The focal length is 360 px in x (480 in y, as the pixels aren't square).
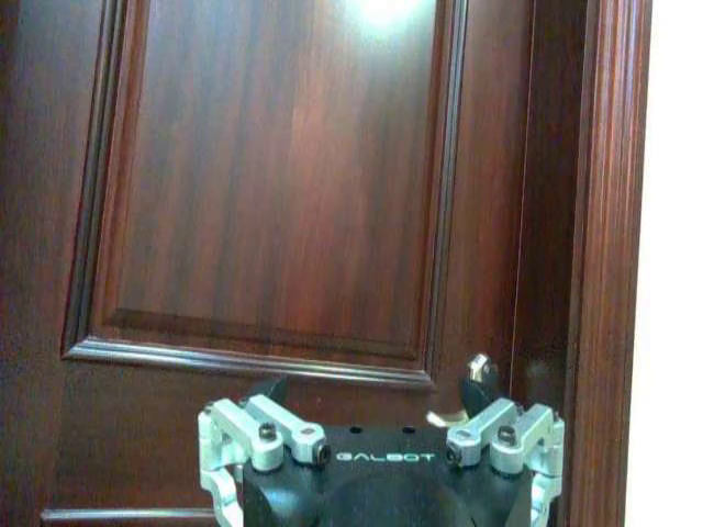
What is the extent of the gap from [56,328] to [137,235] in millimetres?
110

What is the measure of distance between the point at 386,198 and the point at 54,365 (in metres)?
0.408

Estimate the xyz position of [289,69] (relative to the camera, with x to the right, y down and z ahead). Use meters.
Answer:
(-0.086, -0.191, 0.456)

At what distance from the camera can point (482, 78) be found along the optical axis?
20.52 inches

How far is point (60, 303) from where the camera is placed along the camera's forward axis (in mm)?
386

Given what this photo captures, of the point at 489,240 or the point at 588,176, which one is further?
the point at 489,240

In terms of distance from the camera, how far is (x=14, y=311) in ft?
1.231

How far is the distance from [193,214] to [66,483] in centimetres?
25.6

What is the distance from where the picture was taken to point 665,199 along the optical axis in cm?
47.0

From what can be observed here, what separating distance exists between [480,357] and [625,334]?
0.170 metres

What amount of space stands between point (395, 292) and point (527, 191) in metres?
0.226

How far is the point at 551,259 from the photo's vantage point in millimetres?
465

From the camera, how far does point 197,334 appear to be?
0.419m

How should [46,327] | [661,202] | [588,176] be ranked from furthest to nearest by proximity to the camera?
1. [661,202]
2. [588,176]
3. [46,327]

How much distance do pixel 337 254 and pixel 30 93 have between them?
1.189ft

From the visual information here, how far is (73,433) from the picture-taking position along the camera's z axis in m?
0.385

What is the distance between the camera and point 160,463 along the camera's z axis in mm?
404

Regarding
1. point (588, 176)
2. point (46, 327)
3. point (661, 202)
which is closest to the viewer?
point (46, 327)

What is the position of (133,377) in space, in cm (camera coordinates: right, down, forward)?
(-25.2, 9.3, 40.0)

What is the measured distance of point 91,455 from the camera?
388mm

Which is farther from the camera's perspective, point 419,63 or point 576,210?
point 419,63

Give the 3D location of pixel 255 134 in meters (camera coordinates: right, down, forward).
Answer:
(-0.126, -0.125, 0.443)

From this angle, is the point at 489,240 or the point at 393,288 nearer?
the point at 393,288
